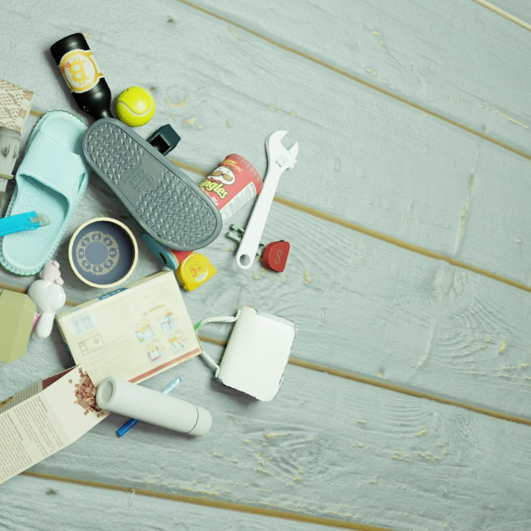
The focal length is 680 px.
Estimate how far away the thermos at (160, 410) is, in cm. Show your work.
Edges: (96, 390), (212, 423)
Real span across the view ≈ 19.9 cm
Span in the image = √((212 − 96)² + (423 − 390)²) = 121 px
Distance from the camera = focal length × real span / span in the image = 680 × 19.9 / 121 = 111.8 cm
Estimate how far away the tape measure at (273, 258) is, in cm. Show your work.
Edges: (275, 241), (275, 272)
Real span across the view ≈ 5.7 cm
Span in the image = 272 − 241 = 31 px
Distance from the camera = focal length × real span / span in the image = 680 × 5.7 / 31 = 125.0 cm
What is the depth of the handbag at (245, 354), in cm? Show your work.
Edges: (194, 328), (288, 359)
Real span across the view ≈ 17.7 cm
Span in the image = √((288 − 194)² + (359 − 328)²) = 99 px
Distance from the camera = focal length × real span / span in the image = 680 × 17.7 / 99 = 121.6 cm
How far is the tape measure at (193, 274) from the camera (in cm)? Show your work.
Edges: (178, 282), (208, 259)
Real span across the view ≈ 6.5 cm
Span in the image = √((208 − 178)² + (282 − 259)²) = 38 px
Distance from the camera = focal length × real span / span in the image = 680 × 6.5 / 38 = 116.3 cm
